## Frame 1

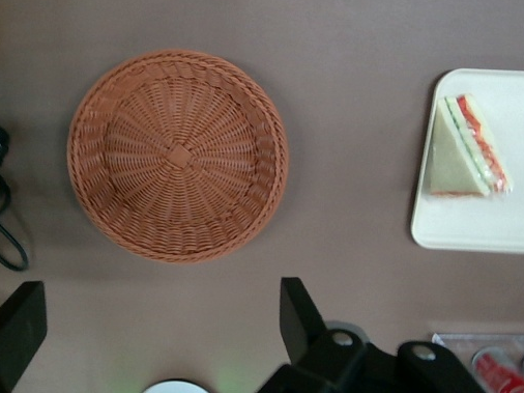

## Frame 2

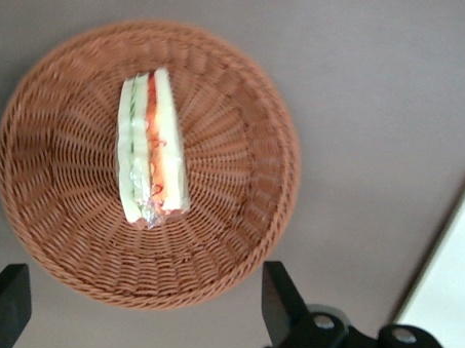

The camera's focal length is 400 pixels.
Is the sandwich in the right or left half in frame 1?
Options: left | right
right
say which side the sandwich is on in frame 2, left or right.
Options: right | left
left
